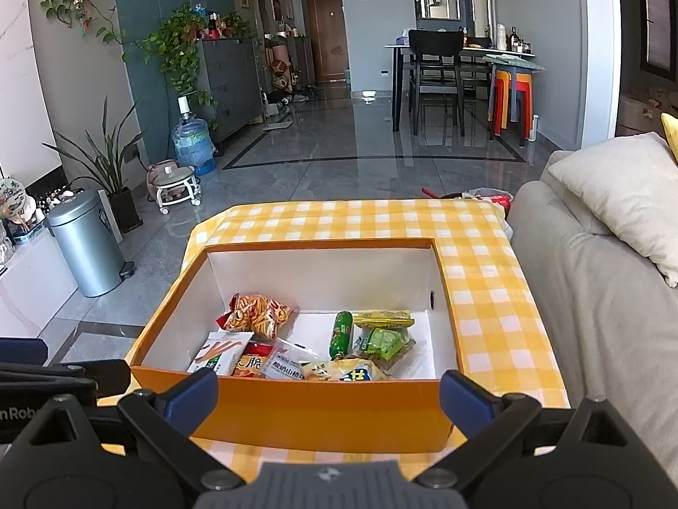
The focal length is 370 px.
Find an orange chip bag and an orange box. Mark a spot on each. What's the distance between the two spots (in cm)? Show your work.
Orange chip bag: at (260, 318), depth ≈ 45.1 cm
Orange box: at (316, 414), depth ≈ 29.7 cm
Offset in the image plane ≈ 10.1 cm
Depth offset = 45.1 - 29.7 = 15.4 cm
Total distance = √(offset in the image plane² + depth offset²) = √(10.1² + 15.4²) = 18.4 cm
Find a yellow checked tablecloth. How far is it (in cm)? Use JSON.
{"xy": [489, 269], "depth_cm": 55.4}
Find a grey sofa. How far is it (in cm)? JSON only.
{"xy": [622, 308], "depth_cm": 47.1}
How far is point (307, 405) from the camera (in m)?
0.291
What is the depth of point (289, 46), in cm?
459.2
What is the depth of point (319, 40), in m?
4.911
